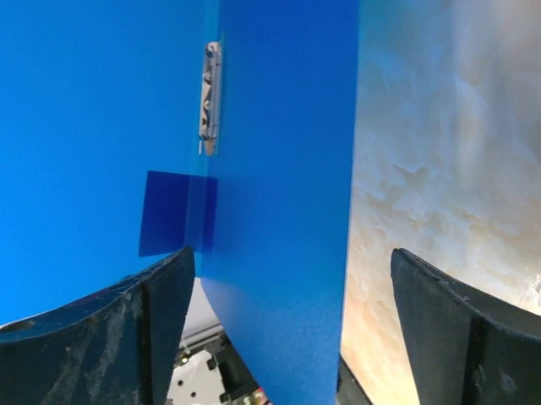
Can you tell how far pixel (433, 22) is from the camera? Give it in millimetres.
approx. 135mm

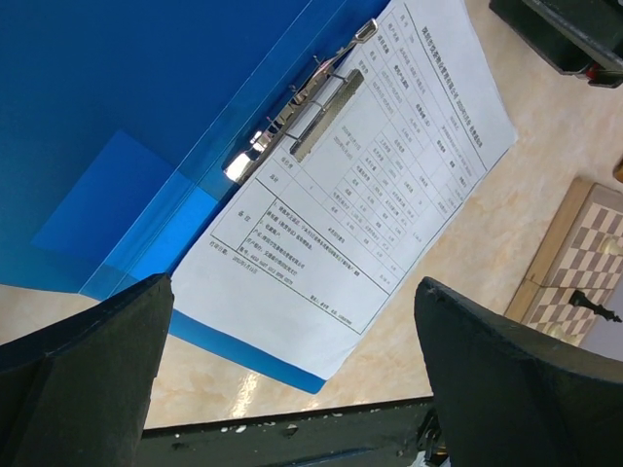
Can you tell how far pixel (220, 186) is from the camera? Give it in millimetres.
approx. 267mm

